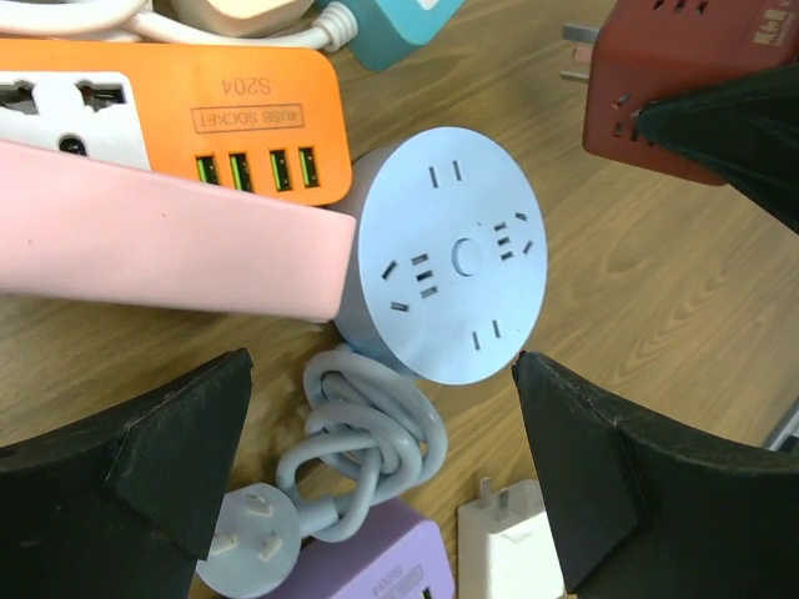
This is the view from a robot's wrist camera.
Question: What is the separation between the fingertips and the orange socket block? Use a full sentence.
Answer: The gap from the gripper tips to the orange socket block is around 9.0 centimetres.

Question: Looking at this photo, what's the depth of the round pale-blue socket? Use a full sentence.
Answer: In camera coordinates, the round pale-blue socket has a depth of 18.7 centimetres.

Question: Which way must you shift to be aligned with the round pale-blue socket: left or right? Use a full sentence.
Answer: To grasp the round pale-blue socket, the jaws have to slide right.

